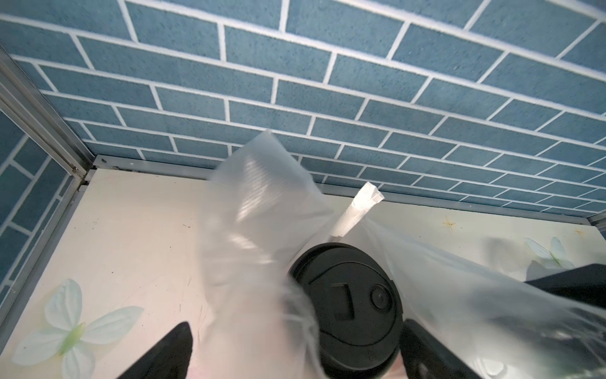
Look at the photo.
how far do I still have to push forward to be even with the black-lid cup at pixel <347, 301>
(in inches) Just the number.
1.5
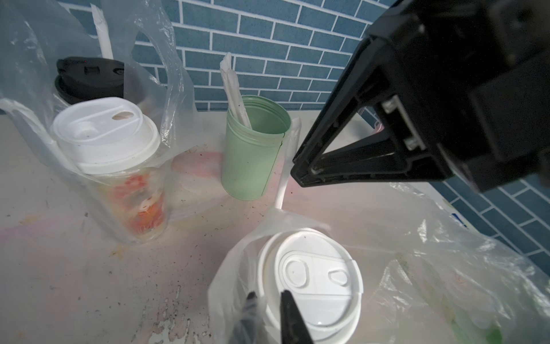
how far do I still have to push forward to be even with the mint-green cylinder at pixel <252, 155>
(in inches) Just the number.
9.6
